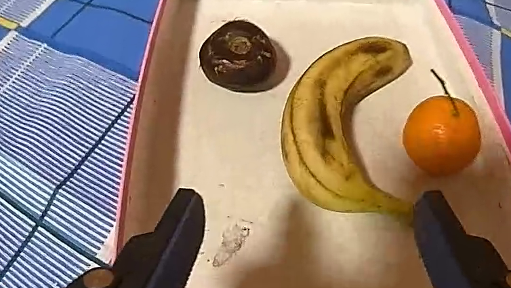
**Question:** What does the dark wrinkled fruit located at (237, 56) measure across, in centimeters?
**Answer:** About 4.3 centimeters.

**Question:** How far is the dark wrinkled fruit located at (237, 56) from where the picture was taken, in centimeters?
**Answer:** It's about 22.3 centimeters away.

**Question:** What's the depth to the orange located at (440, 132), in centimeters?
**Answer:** It's about 19.4 centimeters away.

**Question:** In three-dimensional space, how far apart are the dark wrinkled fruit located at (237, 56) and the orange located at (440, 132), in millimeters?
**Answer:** It's about 113 millimeters.

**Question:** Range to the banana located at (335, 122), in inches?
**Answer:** 7.8 inches, roughly.

